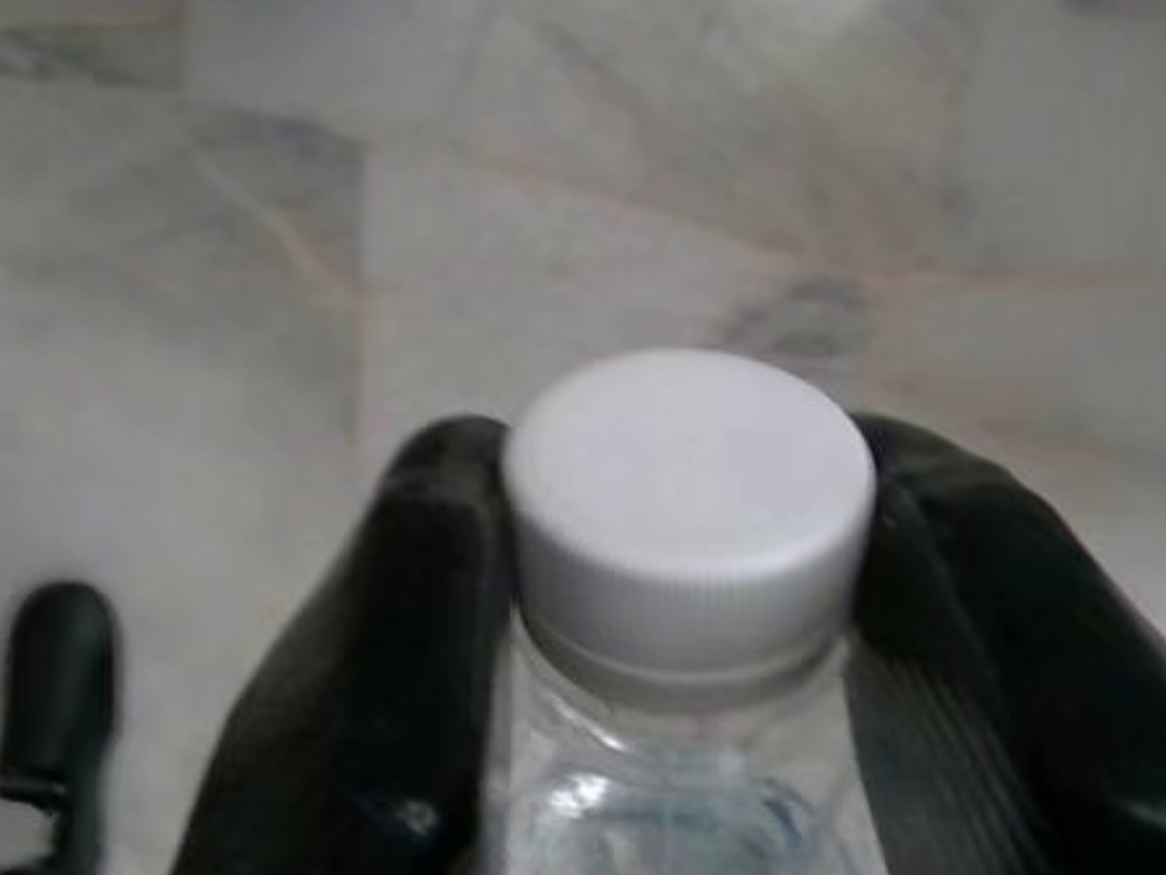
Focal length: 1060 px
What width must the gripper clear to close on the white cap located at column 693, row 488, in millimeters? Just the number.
25
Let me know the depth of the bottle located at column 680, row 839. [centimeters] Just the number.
10.7
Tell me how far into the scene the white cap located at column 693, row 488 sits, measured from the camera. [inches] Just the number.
3.1
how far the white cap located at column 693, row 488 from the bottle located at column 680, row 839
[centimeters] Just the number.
4.9
